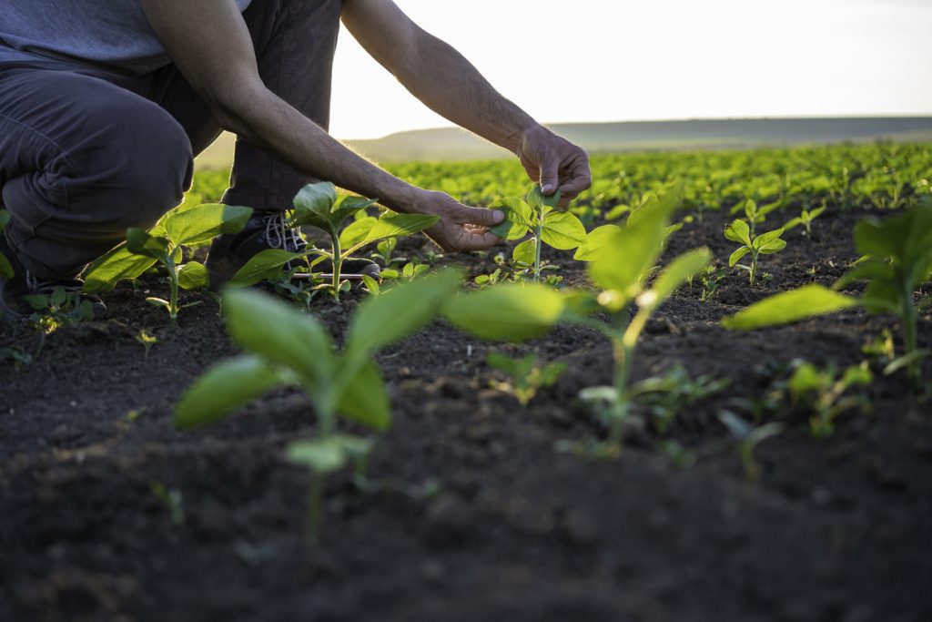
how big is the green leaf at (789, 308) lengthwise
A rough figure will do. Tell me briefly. Somewhere around 0.10 m.
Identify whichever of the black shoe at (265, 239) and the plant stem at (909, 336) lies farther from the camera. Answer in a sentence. My answer is the black shoe.
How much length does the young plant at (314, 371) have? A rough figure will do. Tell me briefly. 0.22 m or so.
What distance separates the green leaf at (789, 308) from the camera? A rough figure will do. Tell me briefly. Roughly 0.97 m from the viewpoint.
